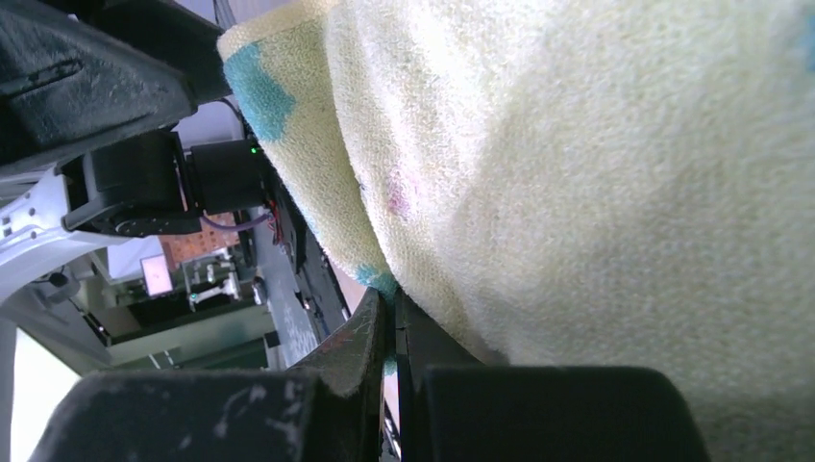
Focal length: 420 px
If you want to line up with the towel at pixel 541,156, is it a left or a right move?
right
